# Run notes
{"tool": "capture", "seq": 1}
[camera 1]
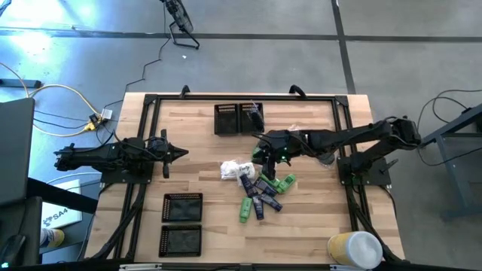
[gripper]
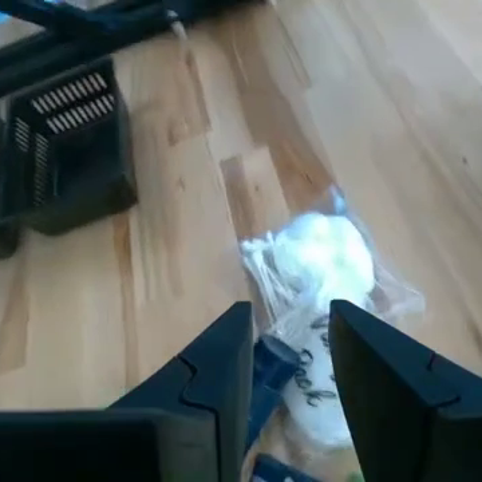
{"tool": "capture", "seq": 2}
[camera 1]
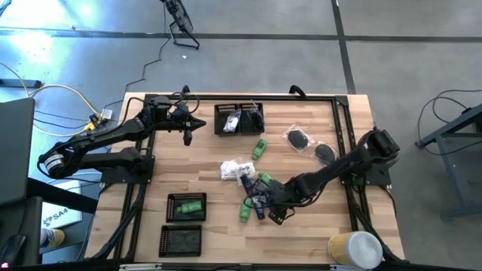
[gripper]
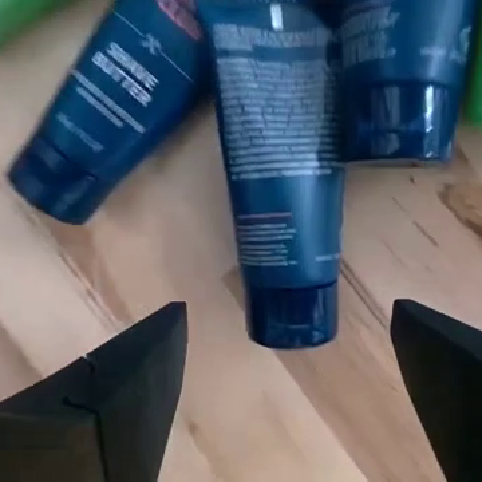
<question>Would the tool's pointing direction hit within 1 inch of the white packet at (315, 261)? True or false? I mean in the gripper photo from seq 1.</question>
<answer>false</answer>
